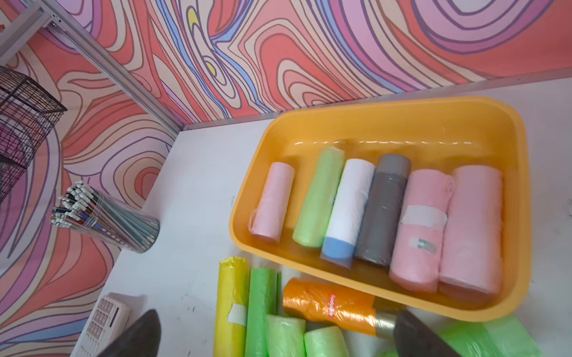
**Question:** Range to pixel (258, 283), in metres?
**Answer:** Looks like 0.361 m.

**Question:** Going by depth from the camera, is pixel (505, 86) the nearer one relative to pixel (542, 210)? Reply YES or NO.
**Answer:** NO.

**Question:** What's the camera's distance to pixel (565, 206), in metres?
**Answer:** 0.288 m.

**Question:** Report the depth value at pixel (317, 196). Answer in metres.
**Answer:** Approximately 0.377 m.

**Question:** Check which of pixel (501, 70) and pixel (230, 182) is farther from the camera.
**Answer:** Looks like pixel (230, 182).

